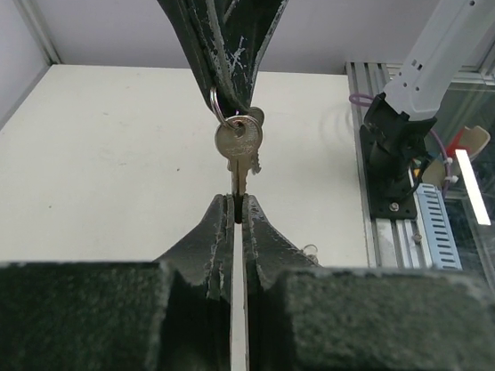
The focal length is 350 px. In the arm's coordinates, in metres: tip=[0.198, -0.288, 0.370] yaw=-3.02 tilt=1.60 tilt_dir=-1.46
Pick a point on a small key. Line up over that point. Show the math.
Small key: at (255, 112)
Going straight down, the gripper lands at: (239, 203)
Error right in the image ≈ 0.009 m
Error up in the image ≈ 0.022 m
Image right, in the arm's axes = (cos(yaw), sin(yaw)) = (cos(-3.02), sin(-3.02)) = (-0.993, -0.121)
Image up, in the arm's axes = (-sin(yaw), cos(yaw)) = (0.121, -0.993)
Move = error right × image right + error up × image up = 0.009 × (-0.993, -0.121) + 0.022 × (0.121, -0.993) = (-0.006, -0.023) m
Target = tip + move = (0.198, -0.288) + (-0.006, -0.023) = (0.192, -0.311) m
Length of the move = √((-0.006)² + (-0.023)²) = 0.024 m
Lined up before the move (within 0.02 m)? 0.024 ≥ 0.02, so no
